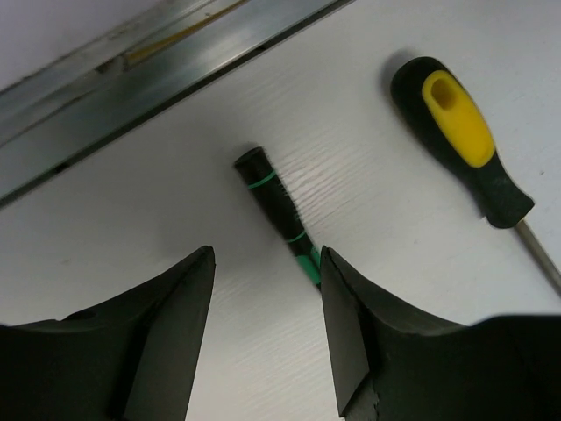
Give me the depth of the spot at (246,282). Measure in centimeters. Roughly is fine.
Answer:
Approximately 19 centimeters.
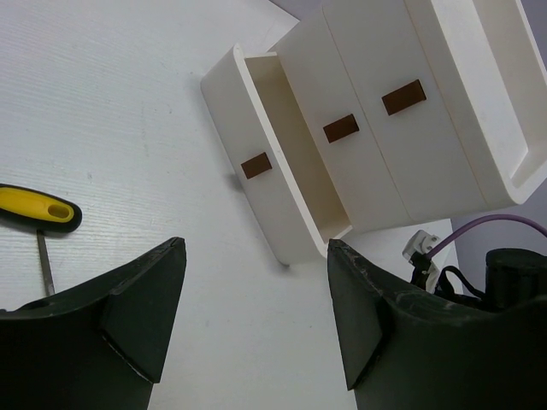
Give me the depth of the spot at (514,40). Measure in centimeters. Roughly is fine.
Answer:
Approximately 39 centimeters.
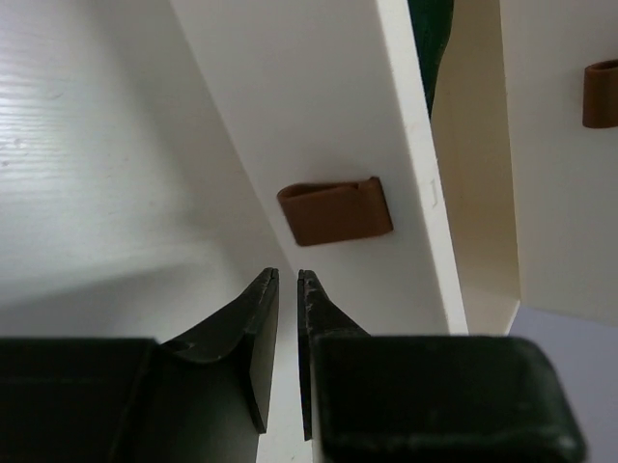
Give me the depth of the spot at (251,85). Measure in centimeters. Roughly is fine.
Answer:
Approximately 12 centimeters.
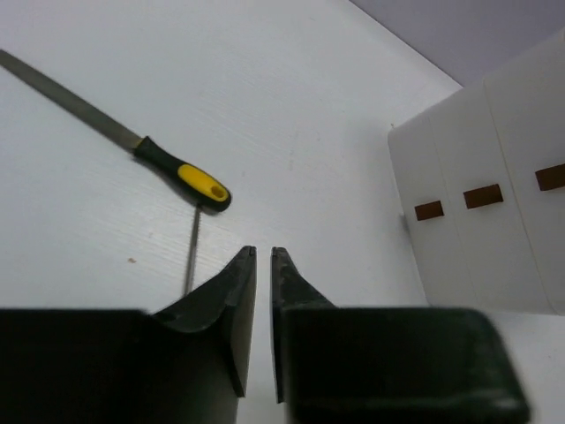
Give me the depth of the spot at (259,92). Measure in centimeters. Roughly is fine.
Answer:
Approximately 43 centimeters.
